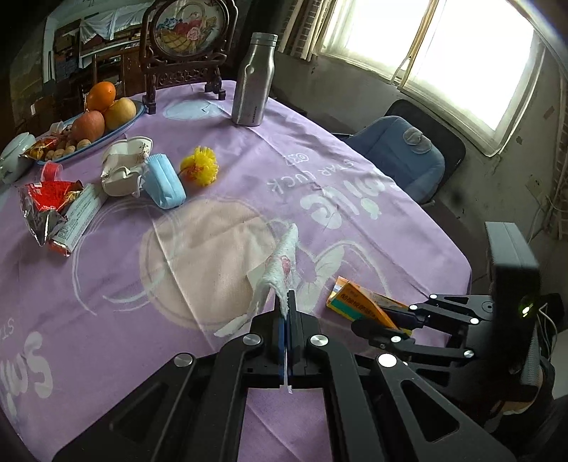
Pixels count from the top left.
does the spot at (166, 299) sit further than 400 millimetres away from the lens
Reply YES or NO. NO
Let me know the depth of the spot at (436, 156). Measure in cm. 61.9 centimetres
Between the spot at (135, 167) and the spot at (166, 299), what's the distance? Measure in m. 0.178 metres
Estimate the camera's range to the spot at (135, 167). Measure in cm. 22.3 centimetres
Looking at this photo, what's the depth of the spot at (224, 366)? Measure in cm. 6.4 centimetres
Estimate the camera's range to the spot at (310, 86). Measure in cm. 115.6 centimetres
